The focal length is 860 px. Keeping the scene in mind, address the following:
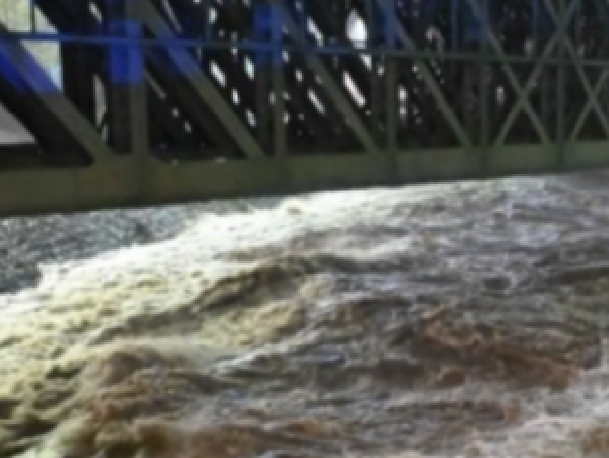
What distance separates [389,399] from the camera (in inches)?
386

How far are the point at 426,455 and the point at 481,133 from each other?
510 cm

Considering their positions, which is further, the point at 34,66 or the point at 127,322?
the point at 127,322

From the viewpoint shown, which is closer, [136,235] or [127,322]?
[127,322]

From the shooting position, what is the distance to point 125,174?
29.4ft

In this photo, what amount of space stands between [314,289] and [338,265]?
6.30ft

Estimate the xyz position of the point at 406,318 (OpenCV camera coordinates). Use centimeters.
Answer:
(155, 133, 1290)

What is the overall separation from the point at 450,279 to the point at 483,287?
86 centimetres

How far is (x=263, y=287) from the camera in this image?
15.3 metres

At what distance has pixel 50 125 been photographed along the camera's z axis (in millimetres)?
8934

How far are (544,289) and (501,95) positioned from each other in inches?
150

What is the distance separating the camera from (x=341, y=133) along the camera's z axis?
11.1 metres

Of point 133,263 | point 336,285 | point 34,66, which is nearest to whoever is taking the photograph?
point 34,66

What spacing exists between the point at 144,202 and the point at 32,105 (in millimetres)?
1379

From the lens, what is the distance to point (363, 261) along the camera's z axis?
1748 cm

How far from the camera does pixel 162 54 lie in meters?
9.30

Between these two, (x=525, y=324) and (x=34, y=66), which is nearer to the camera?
(x=34, y=66)

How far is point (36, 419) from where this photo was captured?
10161 millimetres

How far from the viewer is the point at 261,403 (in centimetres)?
988

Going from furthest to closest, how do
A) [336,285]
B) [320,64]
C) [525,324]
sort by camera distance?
[336,285] → [525,324] → [320,64]

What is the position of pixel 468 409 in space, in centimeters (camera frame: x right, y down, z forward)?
(177, 194, 927)

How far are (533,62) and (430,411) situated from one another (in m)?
5.32

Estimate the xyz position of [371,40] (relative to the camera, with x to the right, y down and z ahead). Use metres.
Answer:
(0.83, -2.32, 10.58)
